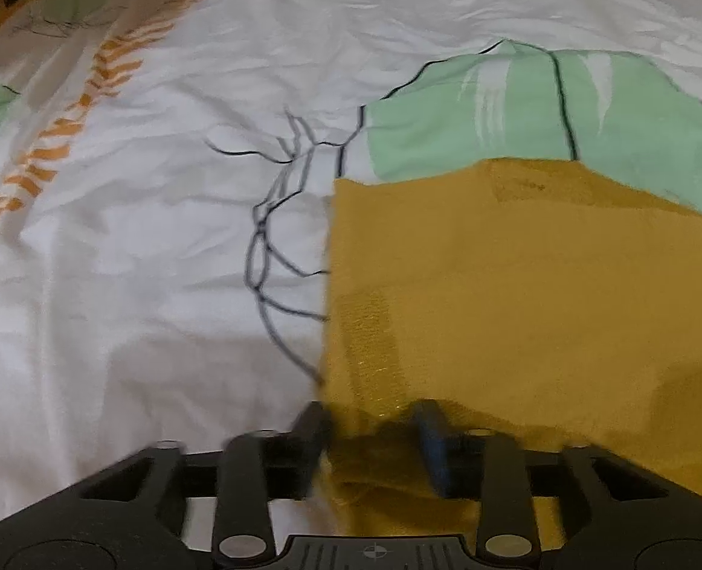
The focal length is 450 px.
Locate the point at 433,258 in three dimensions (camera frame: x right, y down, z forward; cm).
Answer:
(3.3, -1.1, 18.1)

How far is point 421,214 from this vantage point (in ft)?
0.659

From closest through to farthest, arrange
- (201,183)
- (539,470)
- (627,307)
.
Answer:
(539,470) < (627,307) < (201,183)

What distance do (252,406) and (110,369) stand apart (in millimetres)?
73

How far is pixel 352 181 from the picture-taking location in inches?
8.39

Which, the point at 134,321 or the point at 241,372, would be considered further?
the point at 134,321

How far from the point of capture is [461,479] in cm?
9.7

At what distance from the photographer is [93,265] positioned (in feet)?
0.721

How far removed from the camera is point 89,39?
464 millimetres

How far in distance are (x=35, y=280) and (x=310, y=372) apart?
18.8 centimetres

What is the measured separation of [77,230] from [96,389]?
0.397 ft

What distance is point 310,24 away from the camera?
0.372m

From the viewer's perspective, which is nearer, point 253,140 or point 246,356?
point 246,356

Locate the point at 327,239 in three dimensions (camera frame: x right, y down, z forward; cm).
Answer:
(-1.1, -2.1, 20.6)

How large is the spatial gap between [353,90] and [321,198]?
0.356 feet

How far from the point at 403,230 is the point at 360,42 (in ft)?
0.726

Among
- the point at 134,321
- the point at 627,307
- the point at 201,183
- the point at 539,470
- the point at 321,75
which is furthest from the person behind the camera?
the point at 321,75

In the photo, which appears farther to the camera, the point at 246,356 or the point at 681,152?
the point at 681,152

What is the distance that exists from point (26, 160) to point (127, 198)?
0.202 metres

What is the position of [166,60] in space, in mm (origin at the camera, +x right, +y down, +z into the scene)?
(-186, -227, 386)

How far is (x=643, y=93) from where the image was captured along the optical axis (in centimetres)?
22.3

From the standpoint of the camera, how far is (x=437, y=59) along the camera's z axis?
0.295 m

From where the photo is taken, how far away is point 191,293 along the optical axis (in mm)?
196
